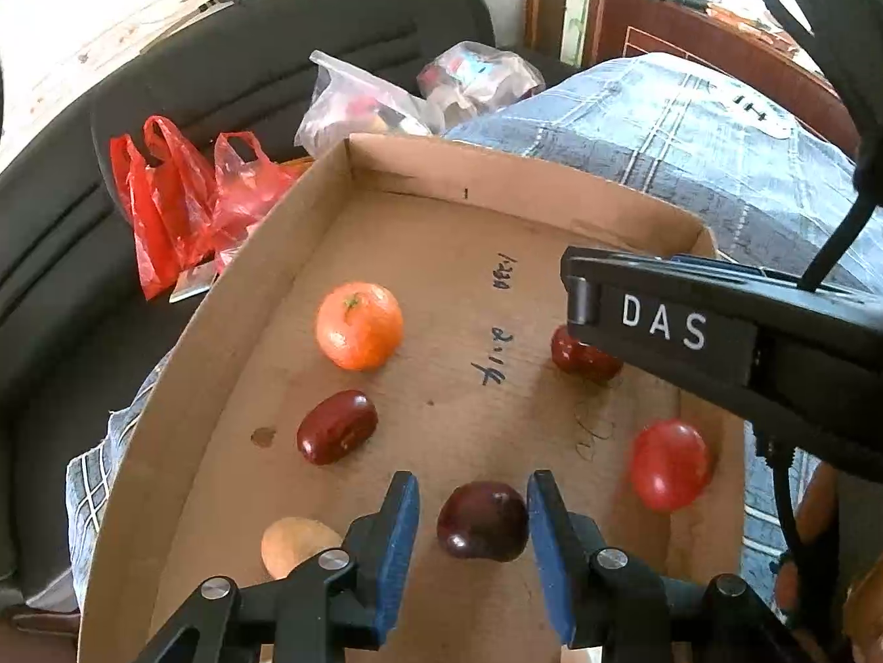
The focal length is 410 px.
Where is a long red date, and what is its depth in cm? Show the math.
Location: (336, 427)
Edges: (319, 403), (353, 451)
Size in pixels = √((353 - 319)² + (451 - 403)²) = 59 px
True size ≈ 2.0 cm
Depth = focal length · true size / size in pixels = 410 · 2.0 / 59 = 13.9 cm
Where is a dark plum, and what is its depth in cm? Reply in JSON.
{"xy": [482, 521], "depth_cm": 11.7}
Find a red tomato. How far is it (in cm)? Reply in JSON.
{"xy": [669, 466], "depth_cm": 12.7}
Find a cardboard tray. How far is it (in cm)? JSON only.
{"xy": [228, 366], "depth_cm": 14.7}
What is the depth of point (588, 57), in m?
0.858
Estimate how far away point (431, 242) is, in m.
0.193
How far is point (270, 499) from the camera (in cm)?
13.2
